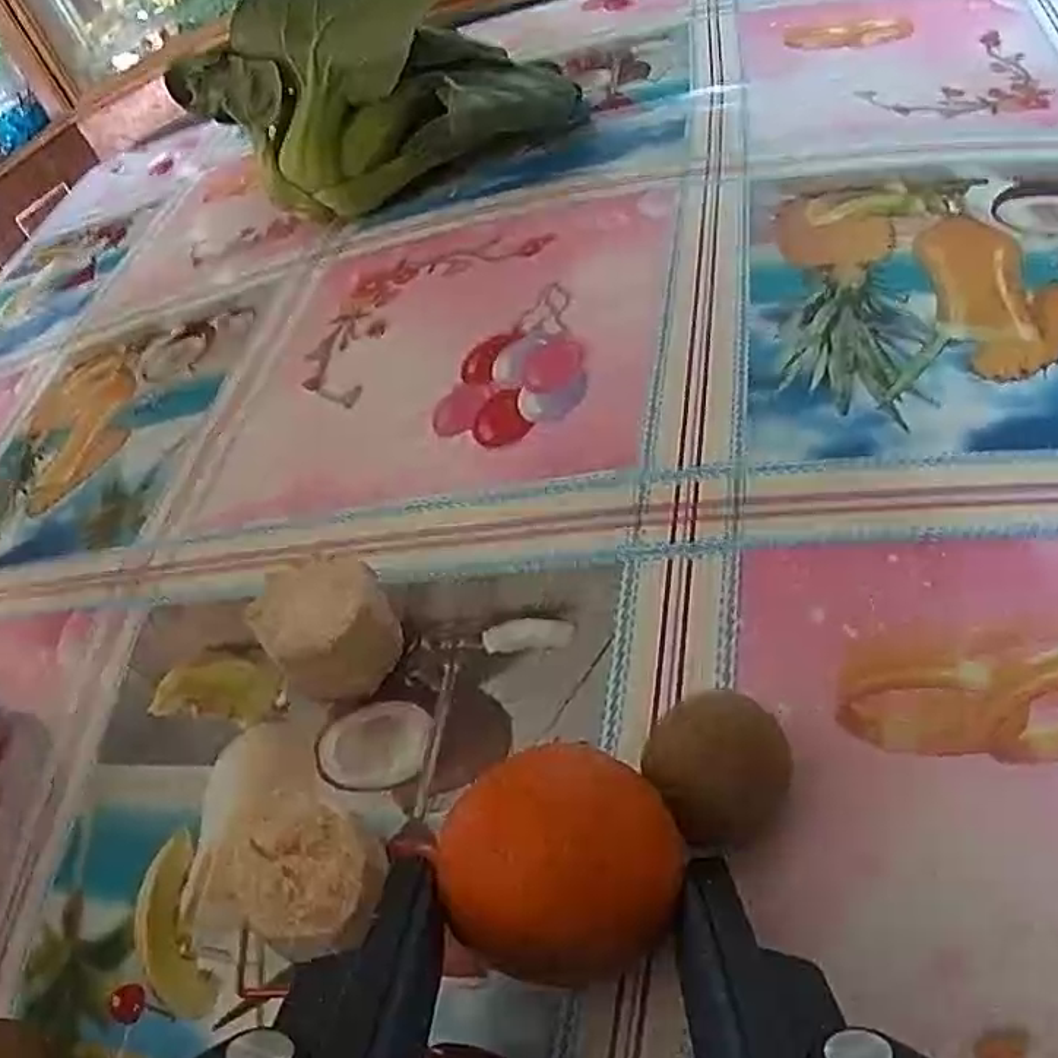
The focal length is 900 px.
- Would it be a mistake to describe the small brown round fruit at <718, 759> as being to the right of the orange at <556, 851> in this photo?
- No.
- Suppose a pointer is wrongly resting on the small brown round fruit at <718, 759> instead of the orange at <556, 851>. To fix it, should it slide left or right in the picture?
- Left.
